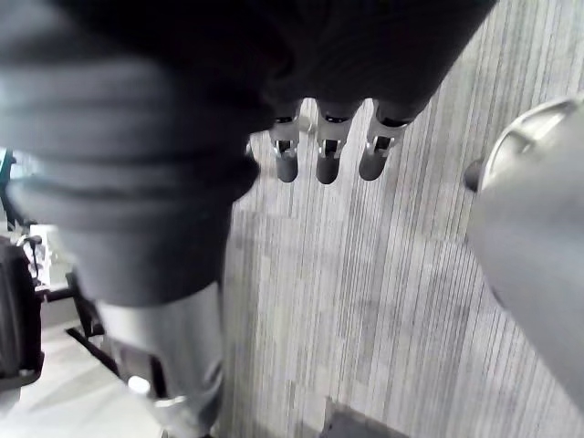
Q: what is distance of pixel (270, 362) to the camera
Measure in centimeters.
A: Depth: 84.0 cm.
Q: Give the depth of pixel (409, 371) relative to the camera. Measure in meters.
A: Roughly 0.626 m from the viewpoint.
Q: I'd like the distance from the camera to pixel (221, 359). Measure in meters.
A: 0.084 m, roughly.
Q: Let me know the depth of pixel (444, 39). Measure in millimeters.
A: About 66 mm.
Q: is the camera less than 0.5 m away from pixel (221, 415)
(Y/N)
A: N
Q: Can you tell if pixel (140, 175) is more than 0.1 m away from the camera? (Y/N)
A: N
